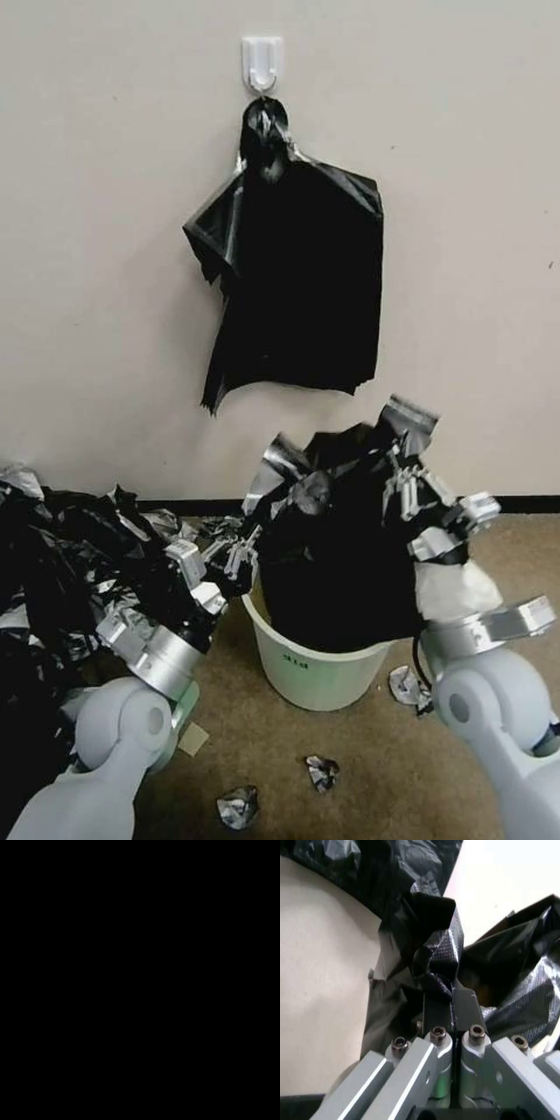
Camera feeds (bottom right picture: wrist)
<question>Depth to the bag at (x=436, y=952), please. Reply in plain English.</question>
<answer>The range from the camera to the bag at (x=436, y=952) is 0.134 meters.</answer>
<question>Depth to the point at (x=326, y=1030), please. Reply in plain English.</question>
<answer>The range from the camera to the point at (x=326, y=1030) is 0.402 meters.</answer>
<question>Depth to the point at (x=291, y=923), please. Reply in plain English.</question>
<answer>The range from the camera to the point at (x=291, y=923) is 0.310 meters.</answer>
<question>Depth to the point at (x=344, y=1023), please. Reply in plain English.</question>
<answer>The range from the camera to the point at (x=344, y=1023) is 0.419 meters.</answer>
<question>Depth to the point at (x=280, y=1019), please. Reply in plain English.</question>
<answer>The range from the camera to the point at (x=280, y=1019) is 0.347 meters.</answer>
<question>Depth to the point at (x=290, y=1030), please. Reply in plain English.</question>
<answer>The range from the camera to the point at (x=290, y=1030) is 0.363 meters.</answer>
